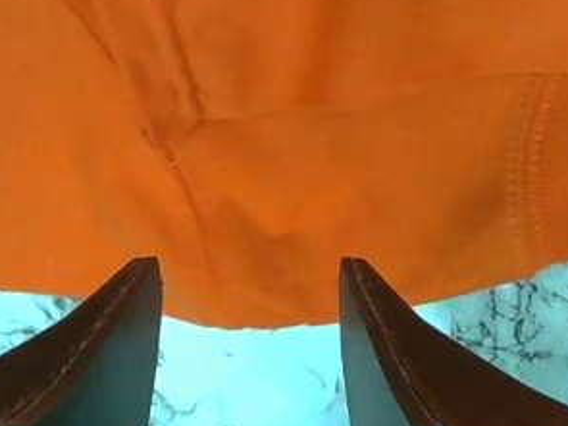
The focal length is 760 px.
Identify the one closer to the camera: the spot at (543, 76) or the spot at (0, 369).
spot at (0, 369)

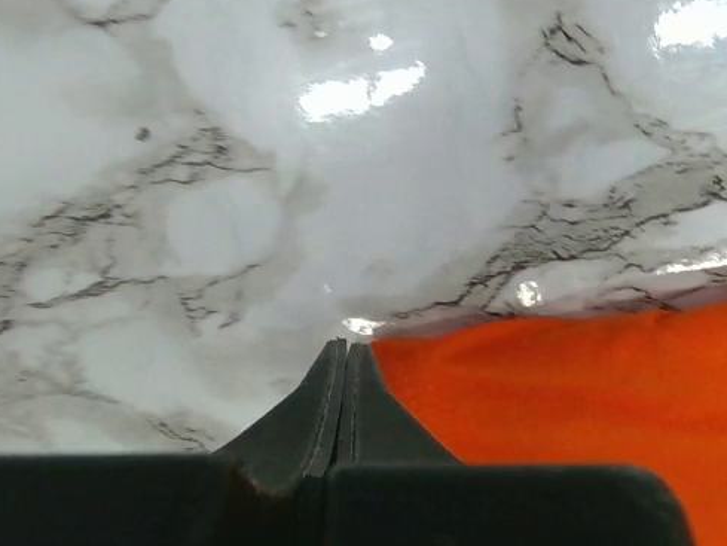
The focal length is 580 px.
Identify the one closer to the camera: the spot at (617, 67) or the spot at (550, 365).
spot at (617, 67)

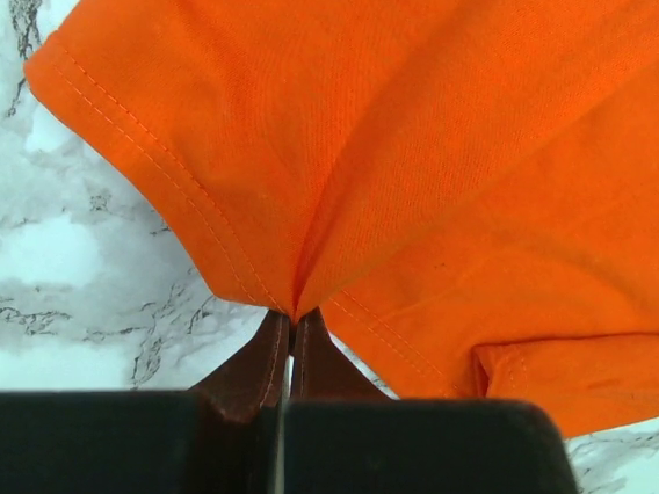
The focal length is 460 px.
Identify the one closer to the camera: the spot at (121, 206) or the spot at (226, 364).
spot at (226, 364)

